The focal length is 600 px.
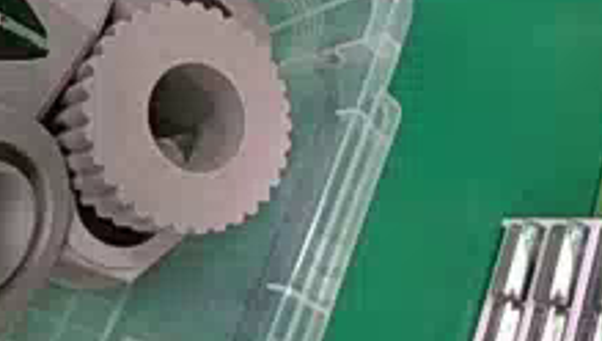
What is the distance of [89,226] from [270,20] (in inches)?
6.62

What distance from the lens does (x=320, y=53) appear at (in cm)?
34.1

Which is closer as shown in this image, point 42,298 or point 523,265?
point 42,298

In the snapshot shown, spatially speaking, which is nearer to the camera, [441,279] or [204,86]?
[204,86]

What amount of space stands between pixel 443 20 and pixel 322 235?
0.350m

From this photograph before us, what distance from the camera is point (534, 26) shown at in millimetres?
637

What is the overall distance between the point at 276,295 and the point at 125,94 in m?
0.110

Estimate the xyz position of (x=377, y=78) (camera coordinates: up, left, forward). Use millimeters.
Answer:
(45, -38, 298)

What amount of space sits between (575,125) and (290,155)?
0.475m

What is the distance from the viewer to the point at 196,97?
0.306 metres

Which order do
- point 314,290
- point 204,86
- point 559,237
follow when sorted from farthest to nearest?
1. point 559,237
2. point 204,86
3. point 314,290

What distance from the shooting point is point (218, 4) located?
13.62 inches

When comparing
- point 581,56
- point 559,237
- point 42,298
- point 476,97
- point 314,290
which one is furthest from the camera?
point 581,56

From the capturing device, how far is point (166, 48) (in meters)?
0.273

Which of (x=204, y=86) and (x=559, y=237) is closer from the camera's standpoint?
(x=204, y=86)

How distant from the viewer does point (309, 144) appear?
0.307 meters

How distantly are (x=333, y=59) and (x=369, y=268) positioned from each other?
0.206m

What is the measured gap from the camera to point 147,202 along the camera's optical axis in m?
0.262

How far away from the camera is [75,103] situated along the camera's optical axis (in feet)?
0.840

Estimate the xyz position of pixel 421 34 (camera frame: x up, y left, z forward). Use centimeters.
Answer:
(12.0, -10.8, 53.5)

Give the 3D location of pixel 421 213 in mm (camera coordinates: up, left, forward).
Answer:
(-38, -106, 517)

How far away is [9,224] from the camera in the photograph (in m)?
0.247
